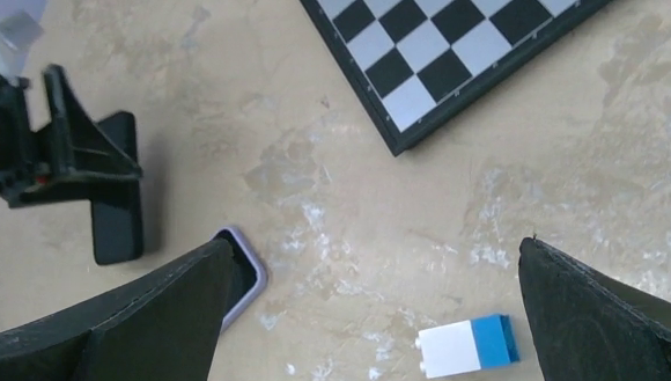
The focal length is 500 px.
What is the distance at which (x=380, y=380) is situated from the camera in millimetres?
379

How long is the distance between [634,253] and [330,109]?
0.278m

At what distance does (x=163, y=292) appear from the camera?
10.5cm

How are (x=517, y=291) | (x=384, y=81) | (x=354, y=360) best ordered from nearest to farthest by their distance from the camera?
(x=517, y=291)
(x=354, y=360)
(x=384, y=81)

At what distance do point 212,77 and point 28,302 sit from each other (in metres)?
0.351

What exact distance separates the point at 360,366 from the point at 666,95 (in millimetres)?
296

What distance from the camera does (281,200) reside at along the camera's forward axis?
0.469 meters

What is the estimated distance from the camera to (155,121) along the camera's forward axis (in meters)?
0.591

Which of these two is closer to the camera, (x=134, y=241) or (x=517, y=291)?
(x=517, y=291)

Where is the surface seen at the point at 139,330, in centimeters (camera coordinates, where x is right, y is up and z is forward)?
(-3.6, -2.6, 9.5)

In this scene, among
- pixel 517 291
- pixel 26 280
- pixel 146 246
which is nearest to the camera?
pixel 517 291

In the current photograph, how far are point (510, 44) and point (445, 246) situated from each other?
0.527 feet

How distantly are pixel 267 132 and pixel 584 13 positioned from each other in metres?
0.297

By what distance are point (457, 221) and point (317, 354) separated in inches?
6.18

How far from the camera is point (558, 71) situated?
36.7 cm

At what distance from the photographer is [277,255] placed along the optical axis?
456mm

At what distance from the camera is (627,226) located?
0.318m

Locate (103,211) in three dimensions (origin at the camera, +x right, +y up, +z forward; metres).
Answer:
(-0.229, -0.021, 0.515)

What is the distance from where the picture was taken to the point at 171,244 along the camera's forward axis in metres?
0.527

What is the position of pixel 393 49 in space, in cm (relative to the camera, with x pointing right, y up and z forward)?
(5.0, 12.0, 42.3)

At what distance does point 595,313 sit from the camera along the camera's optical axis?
9.2 cm

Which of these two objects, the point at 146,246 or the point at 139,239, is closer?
the point at 139,239

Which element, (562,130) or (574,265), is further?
(562,130)
